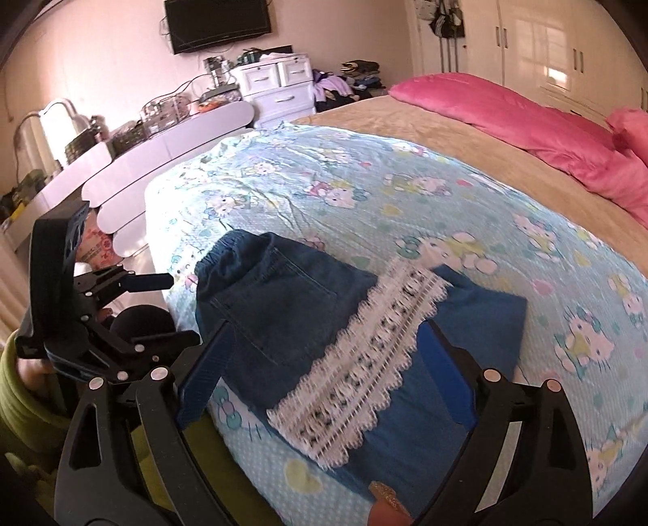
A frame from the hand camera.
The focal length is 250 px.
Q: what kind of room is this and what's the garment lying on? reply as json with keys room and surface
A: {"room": "bedroom", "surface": "bed with a light blue cartoon-print sheet"}
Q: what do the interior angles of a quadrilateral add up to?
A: 360 degrees
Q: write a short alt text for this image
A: a black two-jawed gripper reaches toward a folded blue garment with white lace trim on a bed.
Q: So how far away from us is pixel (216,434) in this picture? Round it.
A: About 7 inches
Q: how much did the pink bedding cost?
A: can't tell from the photo
